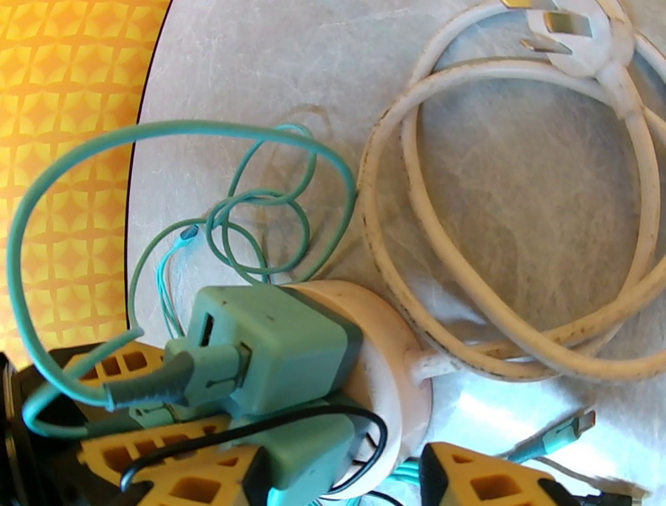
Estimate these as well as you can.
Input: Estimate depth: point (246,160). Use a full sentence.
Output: From the look of it, point (246,160) is 199 mm from the camera.
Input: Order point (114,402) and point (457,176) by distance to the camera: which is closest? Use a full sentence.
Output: Looking at point (114,402) and point (457,176), the camera sits closer to point (114,402).
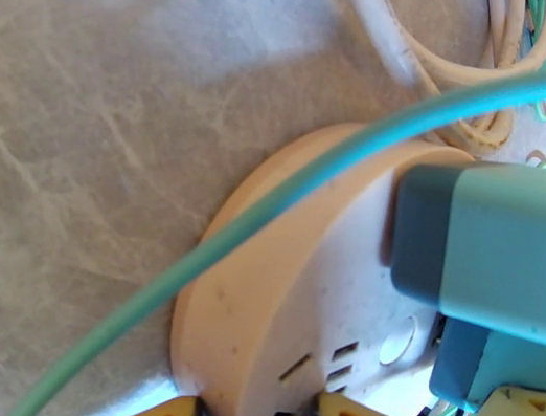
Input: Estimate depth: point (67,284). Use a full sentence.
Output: From the look of it, point (67,284) is 76 mm from the camera.
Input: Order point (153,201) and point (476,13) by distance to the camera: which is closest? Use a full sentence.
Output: Looking at point (153,201) and point (476,13), the camera sits closer to point (153,201).
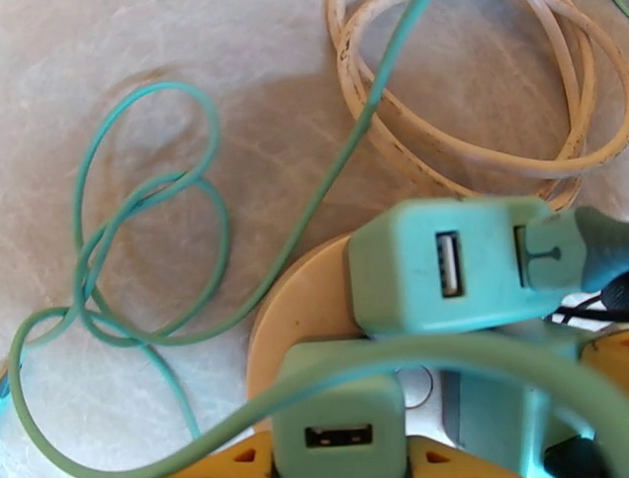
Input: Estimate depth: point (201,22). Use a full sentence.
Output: From the look of it, point (201,22) is 145 mm from the camera.
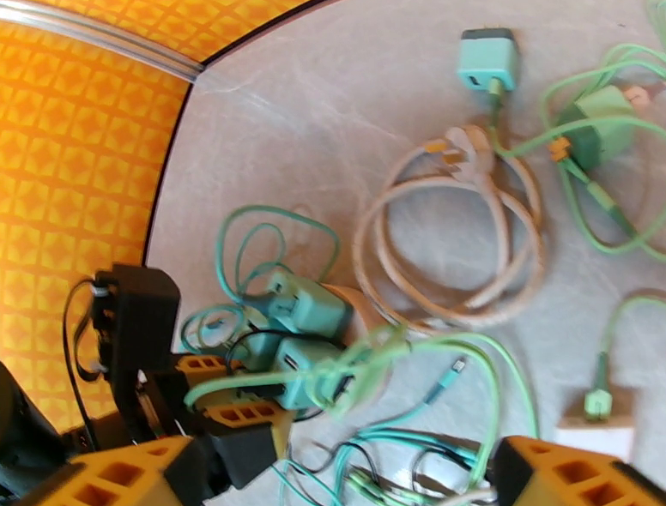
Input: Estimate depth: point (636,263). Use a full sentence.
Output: From the look of it, point (636,263) is 148 mm from the camera.
